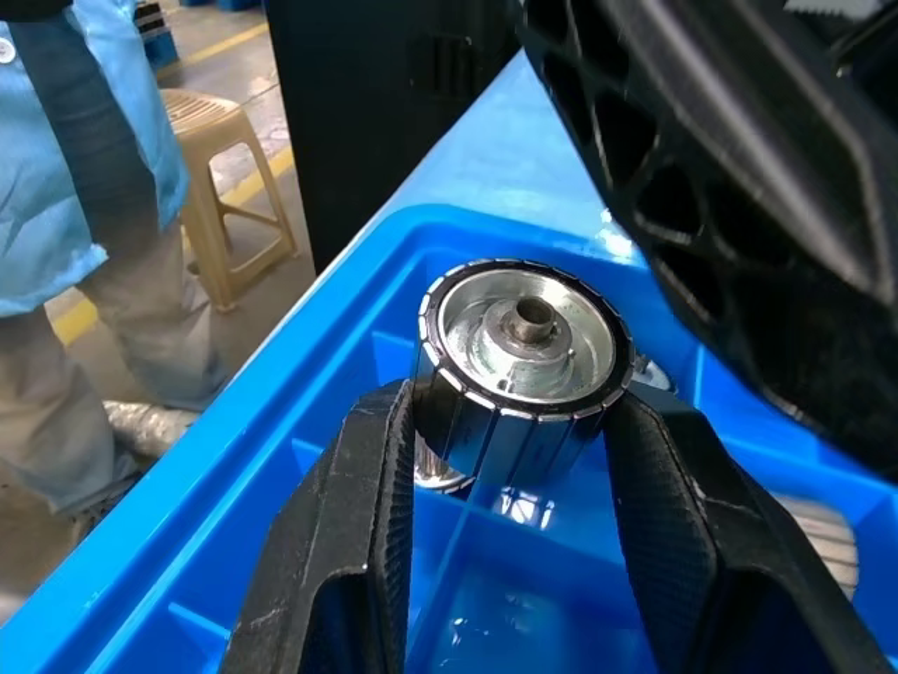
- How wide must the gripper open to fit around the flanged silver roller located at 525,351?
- ~1.3 inches.
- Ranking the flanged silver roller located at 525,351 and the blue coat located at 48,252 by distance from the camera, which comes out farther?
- The blue coat.
